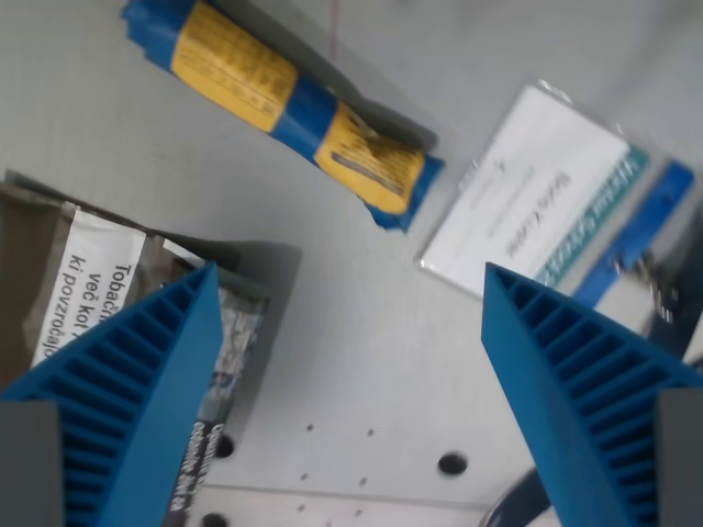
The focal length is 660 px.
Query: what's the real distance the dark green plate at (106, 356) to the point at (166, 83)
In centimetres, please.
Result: dark green plate not found
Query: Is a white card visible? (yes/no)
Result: yes
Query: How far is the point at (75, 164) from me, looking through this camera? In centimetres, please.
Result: 32.8cm
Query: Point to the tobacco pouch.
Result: (93, 284)
